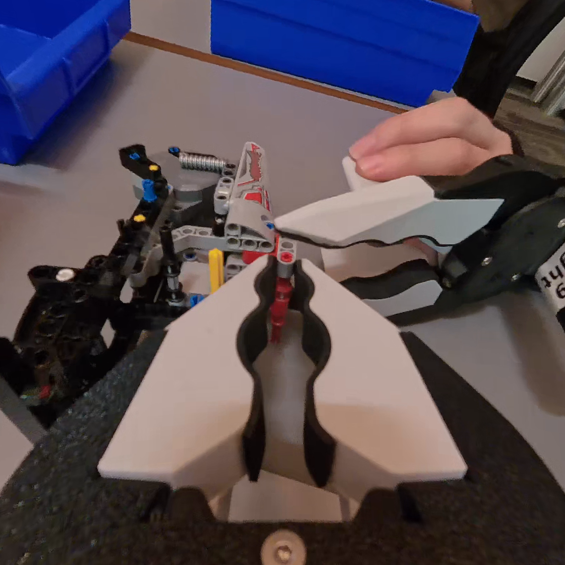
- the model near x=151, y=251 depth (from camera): 16 centimetres
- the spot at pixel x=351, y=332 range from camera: 10 centimetres
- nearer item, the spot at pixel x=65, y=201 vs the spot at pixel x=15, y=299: the spot at pixel x=15, y=299
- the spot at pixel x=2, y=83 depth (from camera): 20 centimetres
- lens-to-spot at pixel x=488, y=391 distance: 21 centimetres
